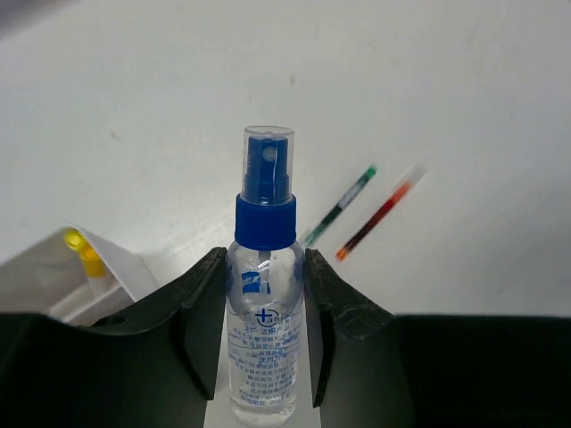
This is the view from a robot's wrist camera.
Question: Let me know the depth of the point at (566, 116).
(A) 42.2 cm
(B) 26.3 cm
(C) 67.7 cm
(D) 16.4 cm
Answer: A

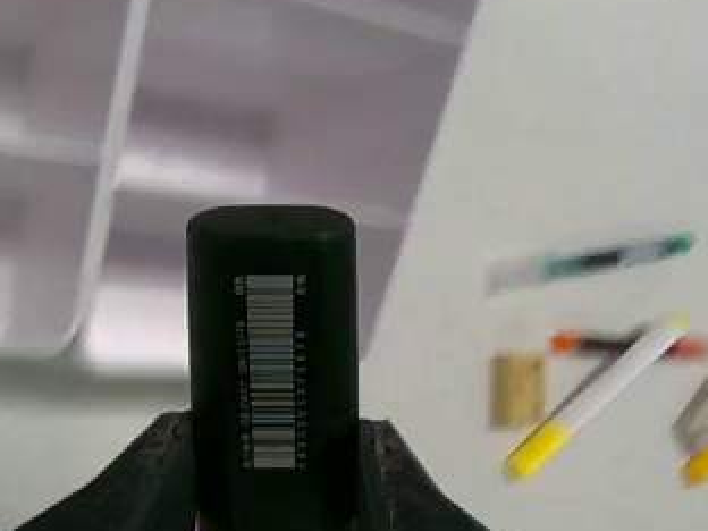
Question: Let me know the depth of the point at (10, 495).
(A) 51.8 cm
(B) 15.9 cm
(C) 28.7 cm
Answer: C

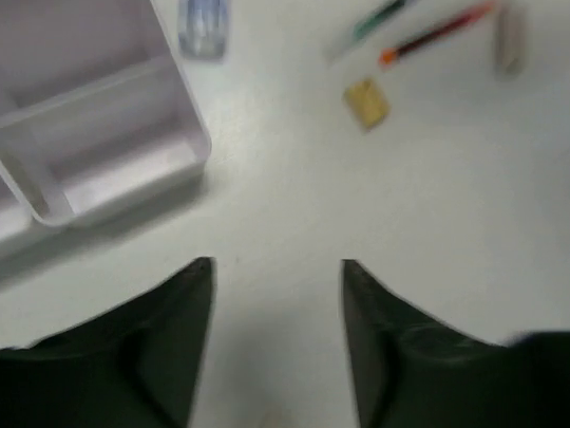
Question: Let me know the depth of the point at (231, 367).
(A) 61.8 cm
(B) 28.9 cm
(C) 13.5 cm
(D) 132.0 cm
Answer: B

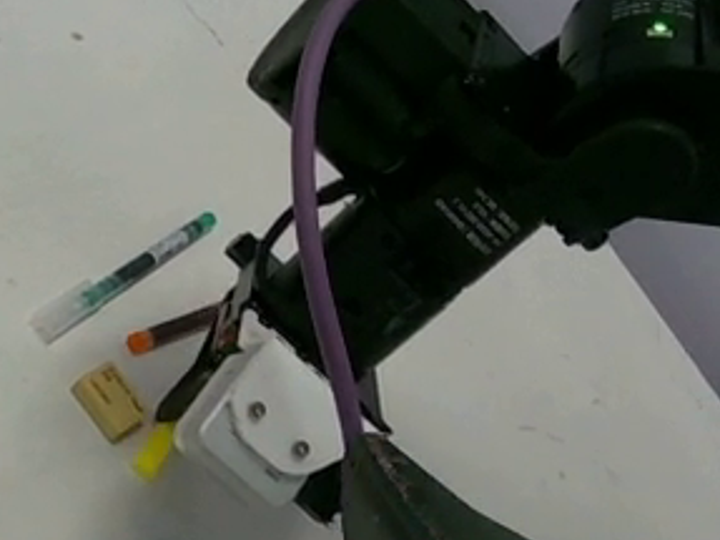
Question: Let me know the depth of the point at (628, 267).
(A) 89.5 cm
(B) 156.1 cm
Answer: A

